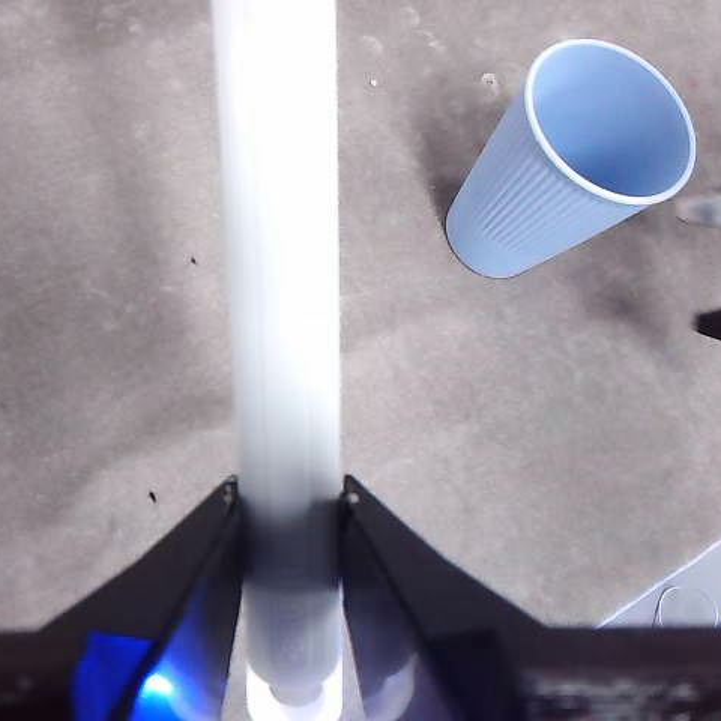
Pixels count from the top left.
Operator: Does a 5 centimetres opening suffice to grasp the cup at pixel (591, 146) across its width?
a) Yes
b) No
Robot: b
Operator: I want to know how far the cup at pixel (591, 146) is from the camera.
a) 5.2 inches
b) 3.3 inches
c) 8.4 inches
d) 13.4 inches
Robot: d
